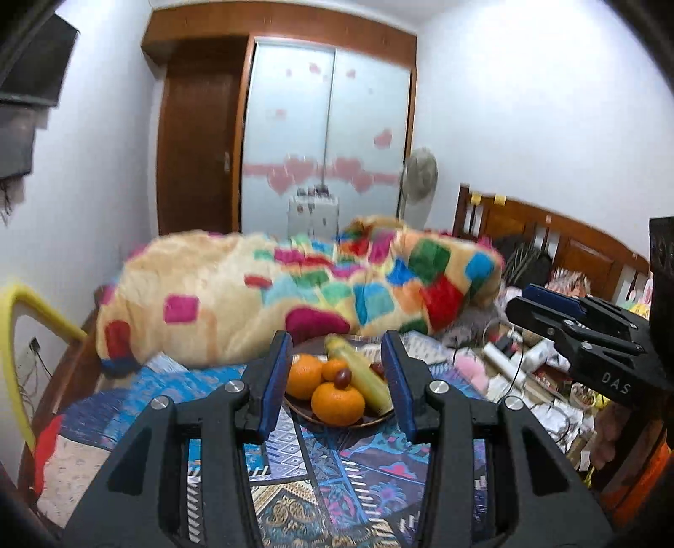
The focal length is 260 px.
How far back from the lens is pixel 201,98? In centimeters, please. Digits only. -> 192.0
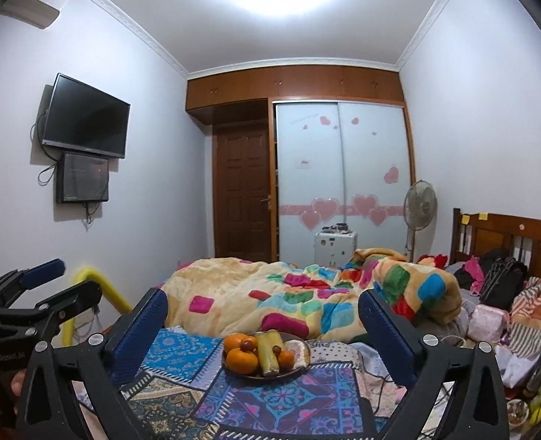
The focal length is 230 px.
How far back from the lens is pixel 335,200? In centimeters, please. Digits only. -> 225.8
